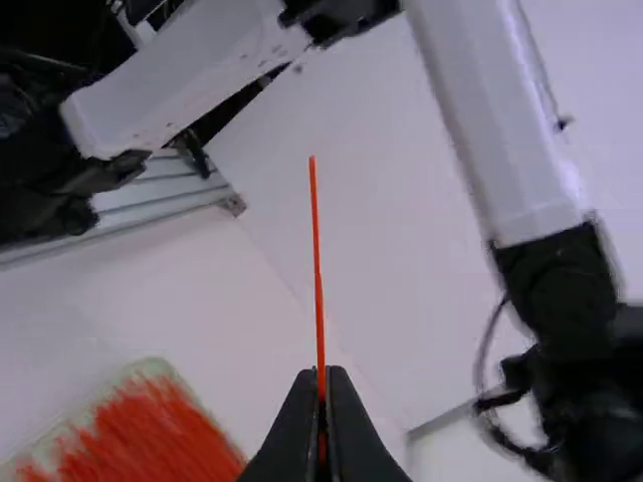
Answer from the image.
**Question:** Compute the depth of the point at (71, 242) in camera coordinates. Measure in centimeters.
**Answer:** 46.8 centimeters or so.

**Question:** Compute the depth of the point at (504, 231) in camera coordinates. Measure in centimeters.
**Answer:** 22.6 centimeters or so.

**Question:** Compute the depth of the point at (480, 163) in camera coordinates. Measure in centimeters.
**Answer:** 22.8 centimeters or so.

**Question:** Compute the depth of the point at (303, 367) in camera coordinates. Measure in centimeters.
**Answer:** 71.7 centimeters or so.

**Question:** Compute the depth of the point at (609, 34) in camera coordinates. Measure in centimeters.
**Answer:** 63.4 centimeters or so.

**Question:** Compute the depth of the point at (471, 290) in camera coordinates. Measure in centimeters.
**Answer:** 77.9 centimeters or so.

